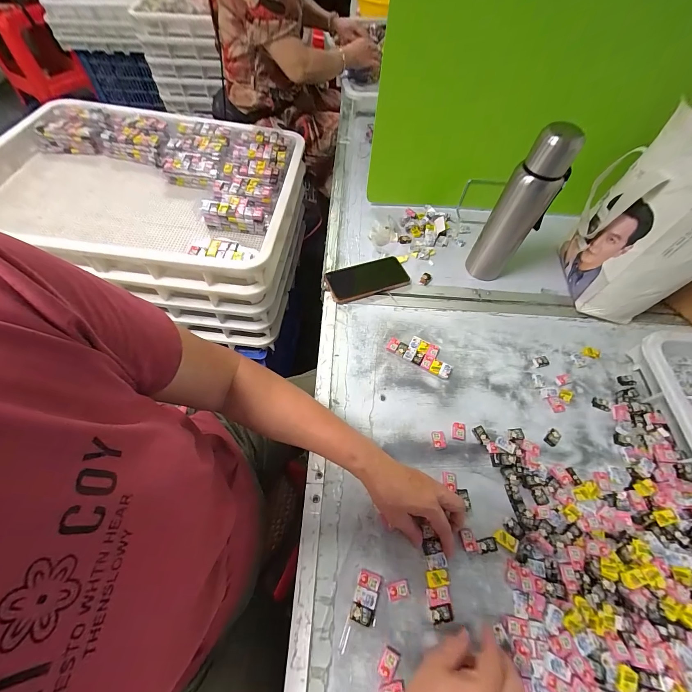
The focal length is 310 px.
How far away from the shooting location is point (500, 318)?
62.2 centimetres

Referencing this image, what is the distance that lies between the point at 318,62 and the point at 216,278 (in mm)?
690

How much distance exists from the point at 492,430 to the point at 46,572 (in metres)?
0.520

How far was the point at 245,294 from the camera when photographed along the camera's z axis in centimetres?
60.1

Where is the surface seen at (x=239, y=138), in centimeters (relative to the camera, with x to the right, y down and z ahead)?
(-25.6, -49.8, 75.3)

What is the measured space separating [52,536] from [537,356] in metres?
0.659

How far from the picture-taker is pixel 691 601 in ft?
1.258

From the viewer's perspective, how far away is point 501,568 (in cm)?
40.8

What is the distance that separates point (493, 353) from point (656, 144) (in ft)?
1.261

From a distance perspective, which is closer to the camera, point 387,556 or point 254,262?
point 387,556

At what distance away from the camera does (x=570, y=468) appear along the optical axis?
468 mm

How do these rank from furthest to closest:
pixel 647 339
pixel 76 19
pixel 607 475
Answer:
pixel 76 19 > pixel 647 339 > pixel 607 475

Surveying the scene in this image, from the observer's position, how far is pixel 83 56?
1556 mm

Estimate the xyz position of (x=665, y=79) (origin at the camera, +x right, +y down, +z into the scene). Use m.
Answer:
(0.527, -0.440, 0.517)

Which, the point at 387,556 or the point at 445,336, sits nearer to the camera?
the point at 387,556

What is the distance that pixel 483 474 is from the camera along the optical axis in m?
0.469

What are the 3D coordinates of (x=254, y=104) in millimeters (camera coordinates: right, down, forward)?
(-266, -705, 914)

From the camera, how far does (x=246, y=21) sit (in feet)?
2.300

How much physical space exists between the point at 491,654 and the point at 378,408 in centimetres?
30.4

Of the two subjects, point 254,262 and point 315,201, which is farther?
point 315,201

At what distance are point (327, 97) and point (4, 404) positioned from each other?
1246 millimetres

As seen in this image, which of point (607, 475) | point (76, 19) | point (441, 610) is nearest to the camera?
point (441, 610)

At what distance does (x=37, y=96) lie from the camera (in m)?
1.750
